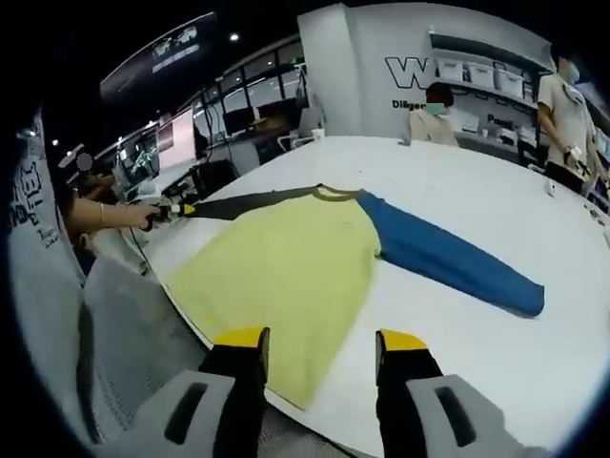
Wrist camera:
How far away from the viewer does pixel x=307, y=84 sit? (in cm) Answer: 214.8 centimeters
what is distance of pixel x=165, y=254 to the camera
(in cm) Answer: 42.9 centimeters
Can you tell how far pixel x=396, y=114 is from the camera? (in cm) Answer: 215.3 centimeters
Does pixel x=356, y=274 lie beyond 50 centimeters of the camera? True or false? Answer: False
